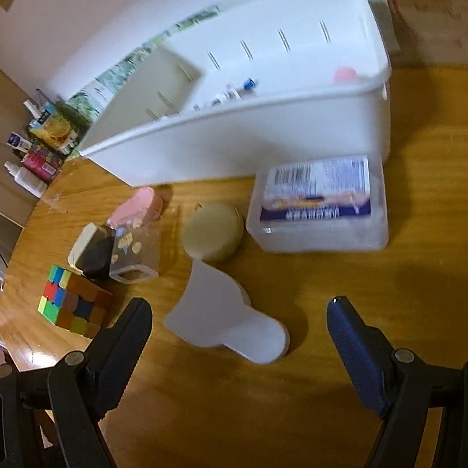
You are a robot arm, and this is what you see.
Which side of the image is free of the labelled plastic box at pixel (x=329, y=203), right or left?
Left.
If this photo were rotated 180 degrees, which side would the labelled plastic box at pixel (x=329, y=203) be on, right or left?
Left.
